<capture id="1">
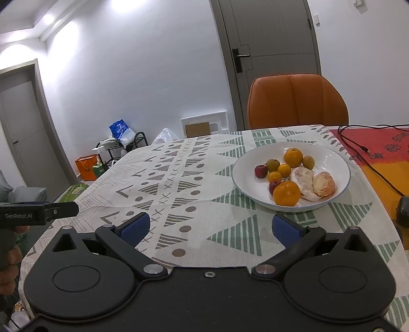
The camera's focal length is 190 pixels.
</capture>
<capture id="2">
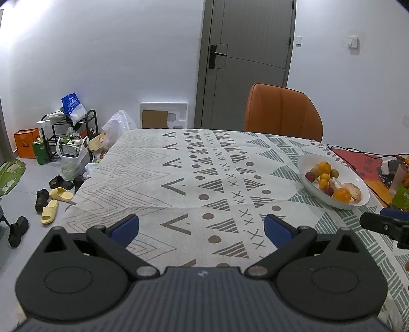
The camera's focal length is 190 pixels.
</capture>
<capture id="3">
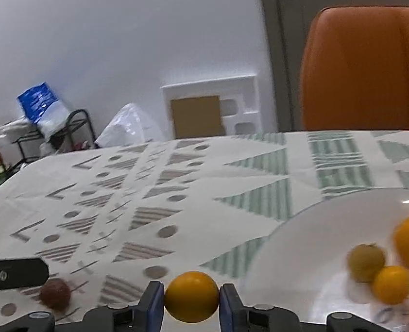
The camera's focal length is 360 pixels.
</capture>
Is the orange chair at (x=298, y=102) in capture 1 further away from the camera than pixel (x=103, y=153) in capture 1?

No.

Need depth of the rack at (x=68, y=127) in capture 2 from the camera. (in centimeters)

About 147.4 centimeters.

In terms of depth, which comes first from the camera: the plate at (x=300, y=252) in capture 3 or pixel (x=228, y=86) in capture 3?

The plate at (x=300, y=252) in capture 3.

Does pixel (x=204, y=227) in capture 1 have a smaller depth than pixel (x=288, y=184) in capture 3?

Yes.

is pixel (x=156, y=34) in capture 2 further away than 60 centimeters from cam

Yes.

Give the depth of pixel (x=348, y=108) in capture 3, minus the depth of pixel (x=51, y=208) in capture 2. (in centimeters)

-44.6 centimeters.

